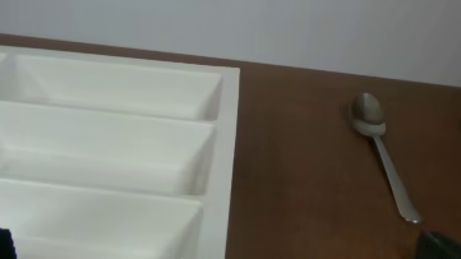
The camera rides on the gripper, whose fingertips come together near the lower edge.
Query: what's the side-to-side gap from the fingers to the shiny metal cutlery handle at column 410, row 214
I need it in cm.
Result: Right 17.3 centimeters.
Query: remaining gripper advance to the shiny metal cutlery handle at column 410, row 214, in cm?
Result: About 21.2 centimeters.
